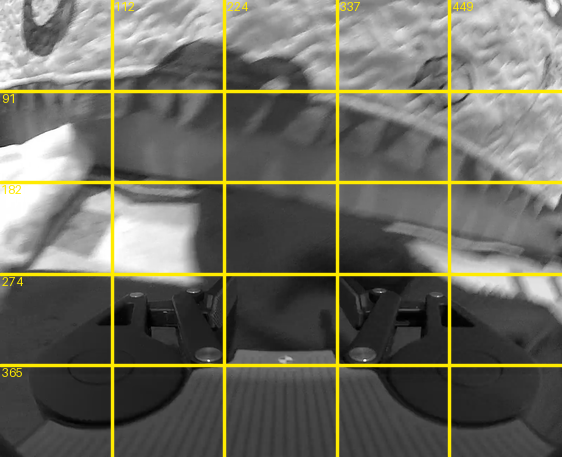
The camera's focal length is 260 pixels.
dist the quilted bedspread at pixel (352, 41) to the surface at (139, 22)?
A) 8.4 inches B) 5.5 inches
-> A)
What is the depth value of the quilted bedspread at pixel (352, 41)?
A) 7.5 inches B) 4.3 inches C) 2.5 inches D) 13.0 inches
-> A)
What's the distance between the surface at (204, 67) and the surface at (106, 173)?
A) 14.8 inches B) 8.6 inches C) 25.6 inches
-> B)
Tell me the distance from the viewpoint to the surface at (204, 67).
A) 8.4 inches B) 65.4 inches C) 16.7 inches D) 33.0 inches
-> A)
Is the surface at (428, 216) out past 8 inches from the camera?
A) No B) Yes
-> B)
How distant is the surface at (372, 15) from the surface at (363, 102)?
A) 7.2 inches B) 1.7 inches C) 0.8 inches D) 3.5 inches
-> D)
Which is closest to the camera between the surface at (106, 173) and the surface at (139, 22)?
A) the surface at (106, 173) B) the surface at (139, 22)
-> B)
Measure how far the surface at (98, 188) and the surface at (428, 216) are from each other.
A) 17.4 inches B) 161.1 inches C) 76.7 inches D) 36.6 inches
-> A)
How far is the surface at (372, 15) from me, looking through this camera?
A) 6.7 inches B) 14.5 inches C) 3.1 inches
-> A)
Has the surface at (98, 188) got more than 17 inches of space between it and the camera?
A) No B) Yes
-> A)
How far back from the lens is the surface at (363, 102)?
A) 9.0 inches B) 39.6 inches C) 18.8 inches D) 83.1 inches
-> A)
